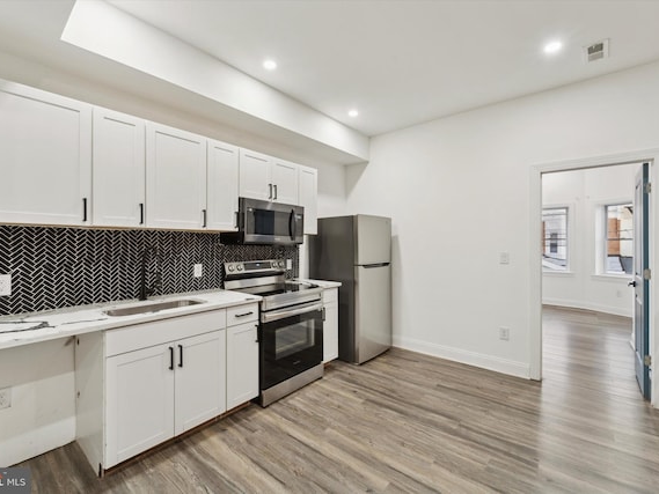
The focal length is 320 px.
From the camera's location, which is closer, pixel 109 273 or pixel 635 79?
pixel 109 273

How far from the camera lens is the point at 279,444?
2185mm

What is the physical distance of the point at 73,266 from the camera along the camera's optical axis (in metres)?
2.17

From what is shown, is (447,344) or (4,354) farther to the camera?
(447,344)

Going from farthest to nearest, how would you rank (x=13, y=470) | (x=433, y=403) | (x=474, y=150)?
(x=474, y=150) → (x=433, y=403) → (x=13, y=470)

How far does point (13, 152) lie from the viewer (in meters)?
1.72

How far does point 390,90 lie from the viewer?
322 cm

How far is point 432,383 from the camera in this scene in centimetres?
320

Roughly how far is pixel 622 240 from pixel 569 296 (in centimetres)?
143

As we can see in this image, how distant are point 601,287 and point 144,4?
8.12m

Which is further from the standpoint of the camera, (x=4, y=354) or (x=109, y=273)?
(x=109, y=273)

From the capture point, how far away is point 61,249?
2123 mm

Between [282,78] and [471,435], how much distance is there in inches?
130

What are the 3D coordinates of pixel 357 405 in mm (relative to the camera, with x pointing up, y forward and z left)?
(-1357, 2750, -234)

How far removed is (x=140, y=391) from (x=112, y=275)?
3.01ft

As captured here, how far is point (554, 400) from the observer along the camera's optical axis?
285cm

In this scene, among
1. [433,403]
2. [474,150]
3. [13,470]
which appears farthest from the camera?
[474,150]

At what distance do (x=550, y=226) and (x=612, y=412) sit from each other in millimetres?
5688

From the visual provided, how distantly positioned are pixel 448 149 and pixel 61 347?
13.4 ft

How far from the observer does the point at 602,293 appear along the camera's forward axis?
6349mm

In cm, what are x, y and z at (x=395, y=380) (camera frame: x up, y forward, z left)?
(-135, 328, -67)

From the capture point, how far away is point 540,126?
3280mm

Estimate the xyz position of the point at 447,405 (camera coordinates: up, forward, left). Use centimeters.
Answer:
(-136, 277, -100)
